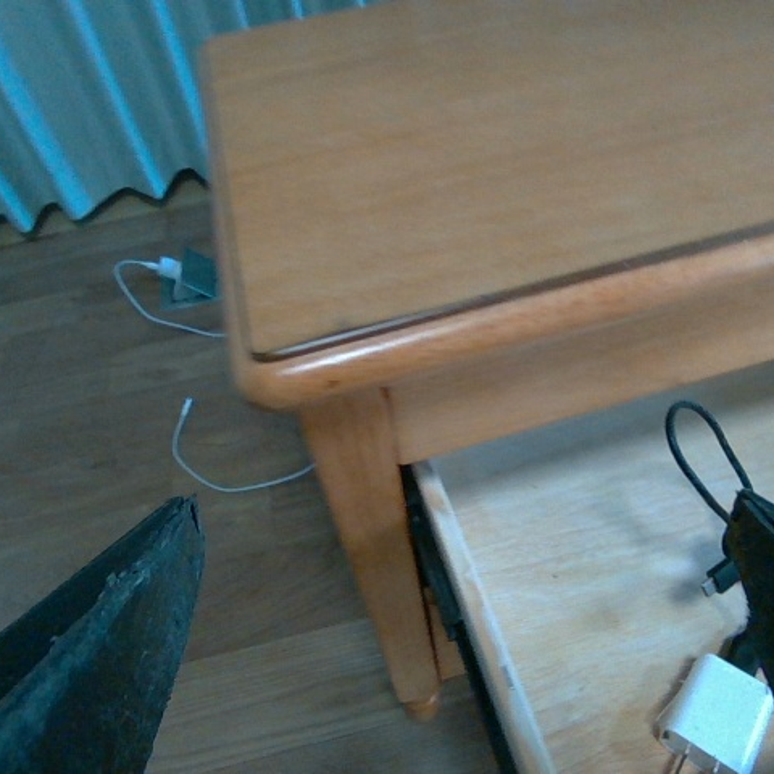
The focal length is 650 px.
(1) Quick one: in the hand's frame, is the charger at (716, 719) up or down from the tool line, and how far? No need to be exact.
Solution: Down 8 in
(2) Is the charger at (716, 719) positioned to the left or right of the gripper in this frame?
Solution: Right
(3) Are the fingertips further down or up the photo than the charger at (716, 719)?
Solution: Up
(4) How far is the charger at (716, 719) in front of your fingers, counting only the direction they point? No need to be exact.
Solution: 4 in
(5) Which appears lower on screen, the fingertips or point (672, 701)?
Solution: Point (672, 701)
